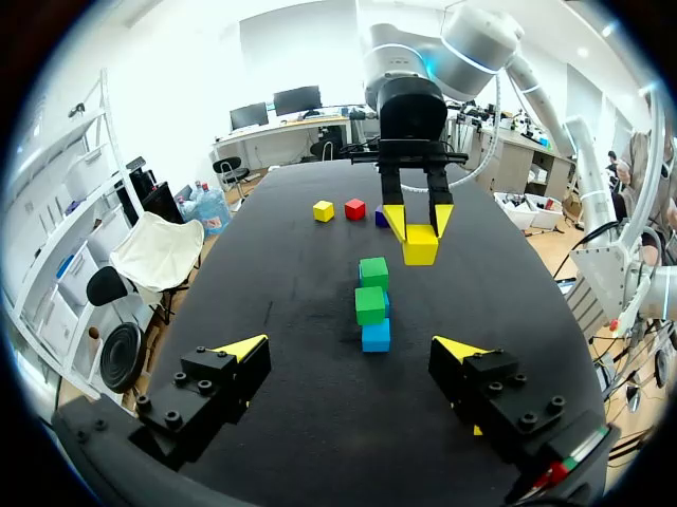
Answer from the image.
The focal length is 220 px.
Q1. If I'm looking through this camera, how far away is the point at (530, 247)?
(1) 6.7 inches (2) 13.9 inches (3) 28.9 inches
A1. 2

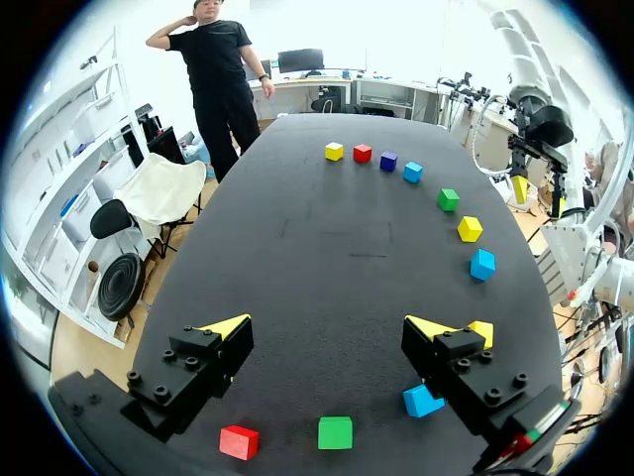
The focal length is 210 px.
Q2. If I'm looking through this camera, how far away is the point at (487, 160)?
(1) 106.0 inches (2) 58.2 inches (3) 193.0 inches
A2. 2

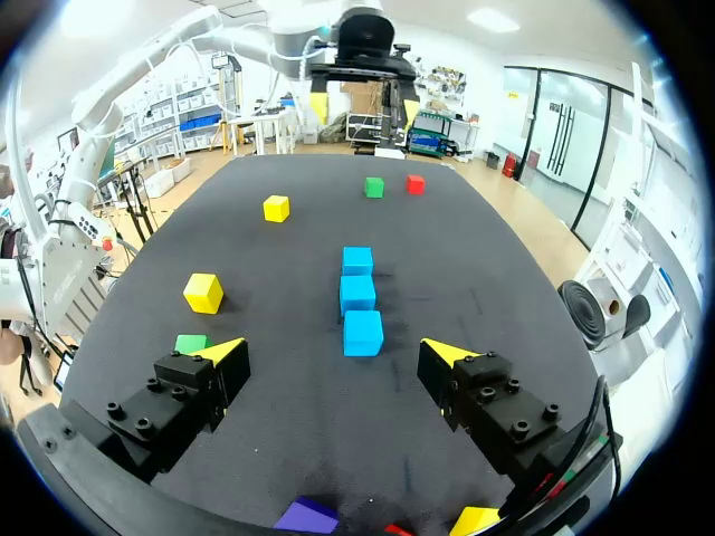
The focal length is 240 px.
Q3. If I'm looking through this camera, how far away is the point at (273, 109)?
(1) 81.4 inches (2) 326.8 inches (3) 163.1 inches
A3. 1

